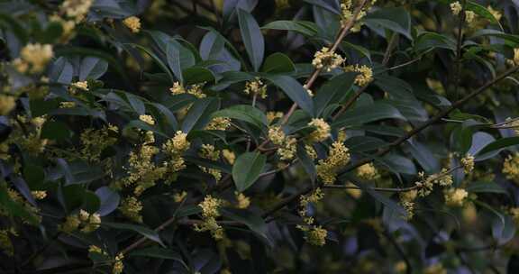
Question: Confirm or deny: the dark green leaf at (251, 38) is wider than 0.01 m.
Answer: Yep

